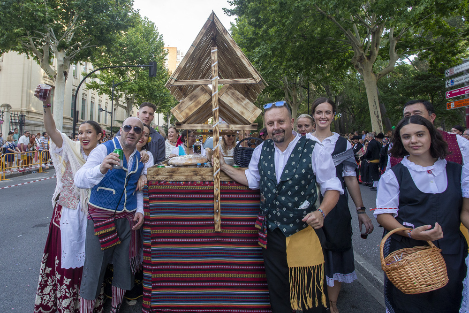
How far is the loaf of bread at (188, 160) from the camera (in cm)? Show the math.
Edge pixels: (168, 161), (207, 158)
Actual size ≈ 36.8 cm
Apparent size = √((207 - 168)² + (161 - 158)²) = 39 px
Focal length ≈ 270 px
Distance = focal length × actual size / apparent size = 270 × 36.8 / 39 = 254.8 cm
